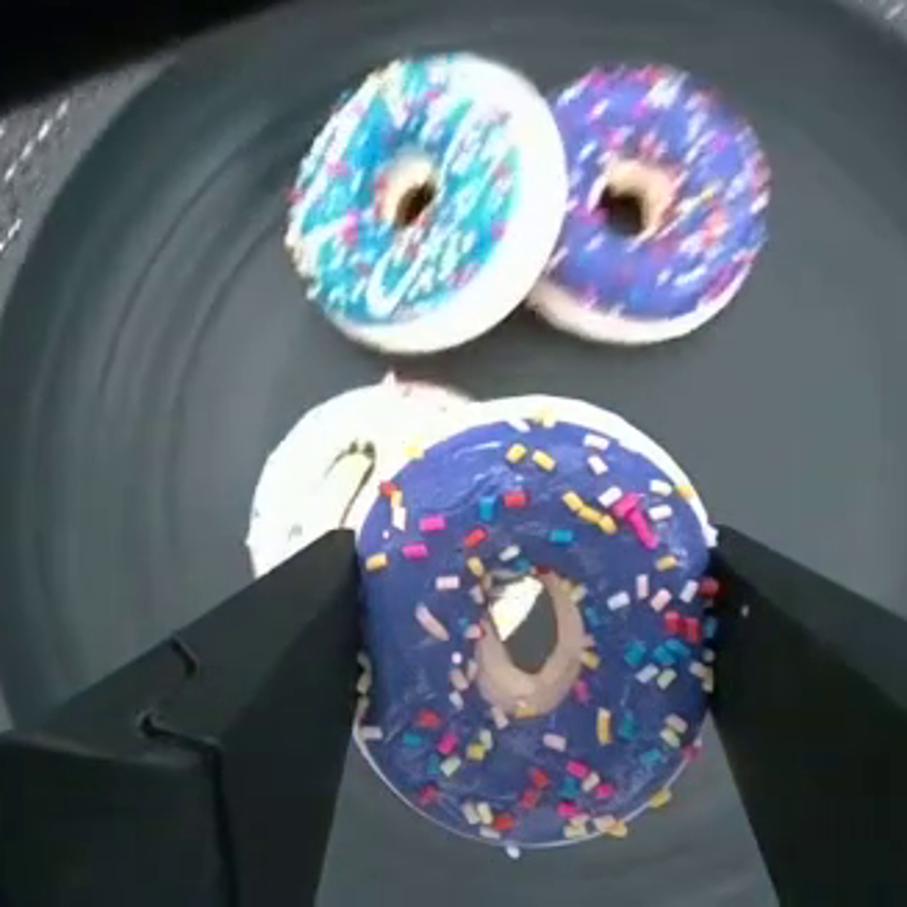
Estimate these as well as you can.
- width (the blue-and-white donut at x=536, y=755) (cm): 3.5
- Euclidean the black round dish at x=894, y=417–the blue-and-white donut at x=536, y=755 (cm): 12.6
